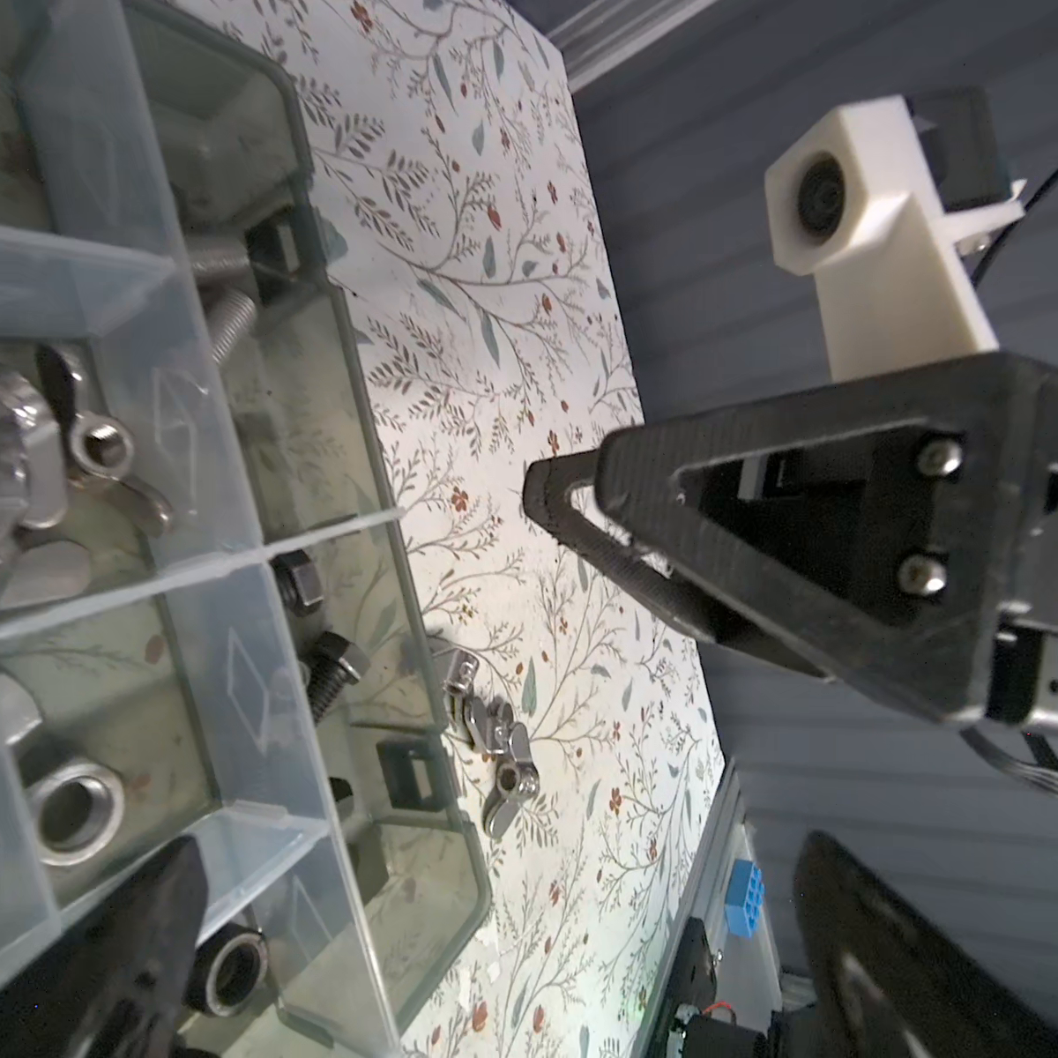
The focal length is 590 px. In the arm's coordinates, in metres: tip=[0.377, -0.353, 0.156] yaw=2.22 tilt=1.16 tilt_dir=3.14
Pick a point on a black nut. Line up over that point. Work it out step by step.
Black nut: at (301, 583)
Where the gripper would land: (121, 830)
Error right in the image: about 0.037 m
Error up in the image: about 0.071 m
Image right, in the arm's axes = (cos(yaw), sin(yaw)) = (cos(2.22), sin(2.22)) = (-0.605, 0.797)
Image up, in the arm's axes = (-sin(yaw), cos(yaw)) = (-0.797, -0.605)
Move = error right * image right + error up * image up = 0.037 * (-0.605, 0.797) + 0.071 * (-0.797, -0.605) = (-0.079, -0.013) m
Goal = tip + move = (0.377, -0.353) + (-0.079, -0.013) = (0.298, -0.366) m
Length of the move = sqrt((-0.079)^2 + (-0.013)^2) = 0.080 m
Lined up to begin with (within 0.02 m)? 0.080 >= 0.02, so no
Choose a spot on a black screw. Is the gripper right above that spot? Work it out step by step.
Black screw: at (333, 668)
Where the gripper would land: (121, 830)
Error right in the image: about 0.061 m
Error up in the image: about 0.046 m
Image right, in the arm's axes = (cos(yaw), sin(yaw)) = (cos(2.22), sin(2.22)) = (-0.605, 0.797)
Image up, in the arm's axes = (-sin(yaw), cos(yaw)) = (-0.797, -0.605)
Move = error right * image right + error up * image up = 0.061 * (-0.605, 0.797) + 0.046 * (-0.797, -0.605) = (-0.074, 0.021) m
Goal = tip + move = (0.377, -0.353) + (-0.074, 0.021) = (0.303, -0.332) m
Length of the move = sqrt((-0.074)^2 + 0.021^2) = 0.077 m
Lined up (within 0.02 m)? 0.077 >= 0.02, so no
